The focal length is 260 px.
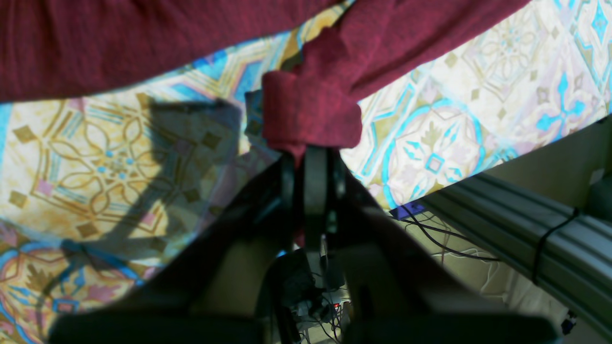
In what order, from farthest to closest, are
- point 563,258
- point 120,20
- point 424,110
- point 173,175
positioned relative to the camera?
point 563,258
point 424,110
point 173,175
point 120,20

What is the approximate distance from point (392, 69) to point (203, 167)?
0.12 metres

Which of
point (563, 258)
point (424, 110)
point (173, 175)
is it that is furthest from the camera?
point (563, 258)

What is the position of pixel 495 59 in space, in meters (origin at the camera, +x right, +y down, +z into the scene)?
(0.121, -0.075, 0.169)

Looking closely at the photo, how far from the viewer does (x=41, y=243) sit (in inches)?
4.97

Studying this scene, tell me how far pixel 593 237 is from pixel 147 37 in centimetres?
35.7

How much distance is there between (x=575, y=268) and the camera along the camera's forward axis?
0.22m

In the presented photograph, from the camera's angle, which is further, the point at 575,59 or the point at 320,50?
the point at 575,59

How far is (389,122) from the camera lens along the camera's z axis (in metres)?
0.16

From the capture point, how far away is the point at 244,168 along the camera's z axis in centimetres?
14.4

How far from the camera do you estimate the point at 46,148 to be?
113 mm

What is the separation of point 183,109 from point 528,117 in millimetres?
236

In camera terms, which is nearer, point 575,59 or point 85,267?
point 85,267

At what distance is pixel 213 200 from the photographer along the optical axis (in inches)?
5.71

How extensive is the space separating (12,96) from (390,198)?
0.20 meters

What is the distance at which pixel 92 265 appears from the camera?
13.7 centimetres

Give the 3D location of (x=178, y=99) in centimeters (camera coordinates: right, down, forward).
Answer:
(-6.2, -3.5, 12.2)

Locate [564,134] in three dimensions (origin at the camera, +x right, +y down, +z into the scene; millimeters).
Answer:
(210, -33, 211)

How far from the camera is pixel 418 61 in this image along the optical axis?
0.476 feet

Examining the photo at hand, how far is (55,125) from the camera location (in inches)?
4.37

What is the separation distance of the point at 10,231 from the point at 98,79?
0.286 feet

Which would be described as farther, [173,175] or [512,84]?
[512,84]

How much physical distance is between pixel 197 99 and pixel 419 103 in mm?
129
